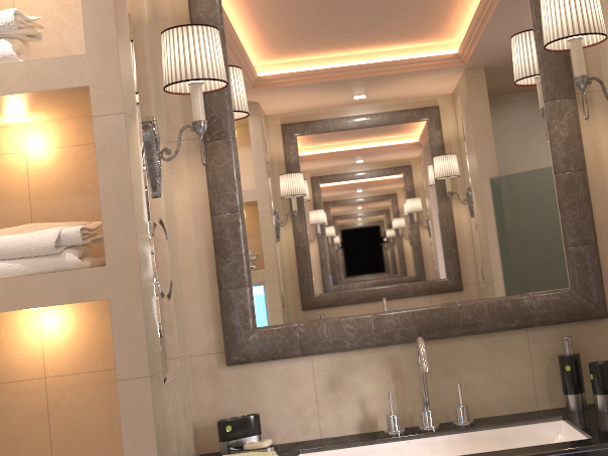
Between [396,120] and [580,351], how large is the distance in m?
0.88

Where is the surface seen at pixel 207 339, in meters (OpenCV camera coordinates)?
(-0.28, 0.33, 2.68)

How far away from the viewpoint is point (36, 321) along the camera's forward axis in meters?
2.59

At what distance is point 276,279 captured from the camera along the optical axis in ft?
8.70

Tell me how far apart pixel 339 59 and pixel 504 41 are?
0.50 metres

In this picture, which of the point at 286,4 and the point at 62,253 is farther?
the point at 286,4

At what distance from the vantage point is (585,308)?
8.44 ft

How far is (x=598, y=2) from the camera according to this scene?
2.35m

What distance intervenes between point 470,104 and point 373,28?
1.22 feet

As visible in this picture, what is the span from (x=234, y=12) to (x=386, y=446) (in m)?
1.35

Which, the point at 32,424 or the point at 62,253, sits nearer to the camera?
the point at 62,253

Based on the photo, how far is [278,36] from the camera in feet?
8.82

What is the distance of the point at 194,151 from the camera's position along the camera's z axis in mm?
2705

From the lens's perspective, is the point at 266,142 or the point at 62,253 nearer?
the point at 62,253

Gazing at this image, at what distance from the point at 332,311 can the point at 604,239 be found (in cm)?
84

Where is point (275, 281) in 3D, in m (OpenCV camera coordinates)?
(-0.08, 0.16, 2.65)

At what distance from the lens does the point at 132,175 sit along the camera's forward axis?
222 centimetres

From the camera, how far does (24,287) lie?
7.25ft

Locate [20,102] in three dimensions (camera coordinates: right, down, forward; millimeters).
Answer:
(-719, -322, 2325)

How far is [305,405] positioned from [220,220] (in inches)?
23.3

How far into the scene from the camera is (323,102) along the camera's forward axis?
267 cm
